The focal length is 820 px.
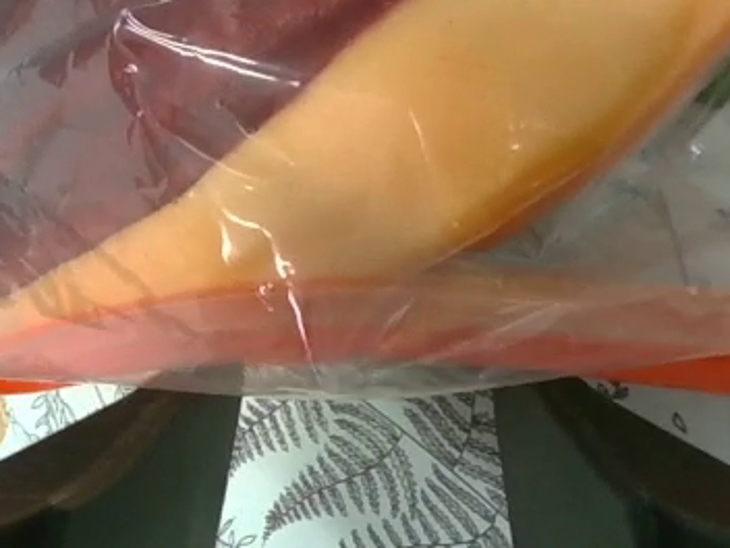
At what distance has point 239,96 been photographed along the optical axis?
3.86 inches

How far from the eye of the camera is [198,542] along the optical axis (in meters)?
0.122

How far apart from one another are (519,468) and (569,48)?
0.068m

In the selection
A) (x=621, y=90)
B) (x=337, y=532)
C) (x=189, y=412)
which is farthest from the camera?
(x=337, y=532)

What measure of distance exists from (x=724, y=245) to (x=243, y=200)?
76mm

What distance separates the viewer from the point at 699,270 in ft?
0.418

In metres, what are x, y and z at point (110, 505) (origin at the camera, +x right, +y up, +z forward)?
(-0.025, -0.023, 0.082)

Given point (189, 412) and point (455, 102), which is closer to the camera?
point (455, 102)

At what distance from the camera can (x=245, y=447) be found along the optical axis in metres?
0.203

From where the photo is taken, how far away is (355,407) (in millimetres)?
179

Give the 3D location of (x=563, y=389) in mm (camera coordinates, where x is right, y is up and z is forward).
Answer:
(27, -16, 112)

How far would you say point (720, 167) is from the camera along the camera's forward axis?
4.87 inches

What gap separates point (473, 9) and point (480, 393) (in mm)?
90

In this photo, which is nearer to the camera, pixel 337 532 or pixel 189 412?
pixel 189 412

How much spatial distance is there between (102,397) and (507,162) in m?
0.182

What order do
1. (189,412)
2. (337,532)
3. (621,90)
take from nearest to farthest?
(621,90), (189,412), (337,532)

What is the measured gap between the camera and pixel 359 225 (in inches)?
3.71

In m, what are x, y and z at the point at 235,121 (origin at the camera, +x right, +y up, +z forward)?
(-0.016, 0.018, 0.098)

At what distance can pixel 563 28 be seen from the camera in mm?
83

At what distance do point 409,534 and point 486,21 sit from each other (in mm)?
123

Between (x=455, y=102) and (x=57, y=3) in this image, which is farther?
(x=57, y=3)

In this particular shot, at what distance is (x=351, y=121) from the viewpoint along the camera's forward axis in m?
0.091
